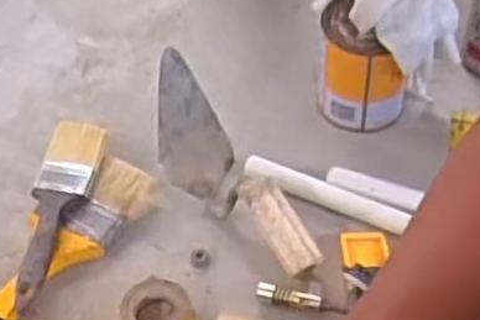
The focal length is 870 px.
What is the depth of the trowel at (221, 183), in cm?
74.8
